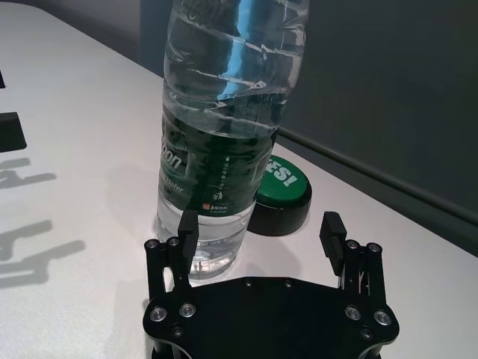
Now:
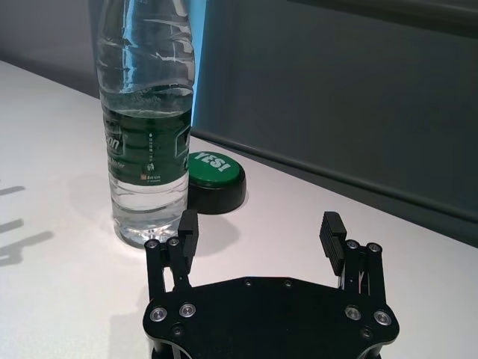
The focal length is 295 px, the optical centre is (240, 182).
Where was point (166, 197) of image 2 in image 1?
[229, 229]
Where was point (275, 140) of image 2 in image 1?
[323, 129]
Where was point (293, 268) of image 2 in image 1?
hidden
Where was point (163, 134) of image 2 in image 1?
[243, 158]
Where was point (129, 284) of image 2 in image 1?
hidden
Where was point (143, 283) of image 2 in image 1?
hidden
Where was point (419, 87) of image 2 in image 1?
out of view
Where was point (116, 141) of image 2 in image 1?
[177, 159]
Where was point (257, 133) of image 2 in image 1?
[304, 119]
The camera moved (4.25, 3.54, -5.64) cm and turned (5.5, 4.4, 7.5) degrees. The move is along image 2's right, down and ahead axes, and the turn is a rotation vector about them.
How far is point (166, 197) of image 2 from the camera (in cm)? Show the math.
Match in image 1: (229, 229)
Lens distortion: small
With the camera's turn undone = (229, 229) rotated by (-5.5, -4.4, -7.5) degrees = (214, 261)
Shift in y = 261 - 197 = 64 px
Pixels from centre = 261 - 182 = 79 px
Depth = (focal length * move down - pixels from centre * move ahead) / shift = (295 * 3.54 - 79 * (-5.64)) / 64 = (1044.3 - (-445.56)) / 64 = 1489.86 / 64 = 23.3 cm
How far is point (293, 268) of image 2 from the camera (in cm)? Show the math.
Match in image 1: hidden, so can't triangulate
Depth by eye ~ 26.4 cm
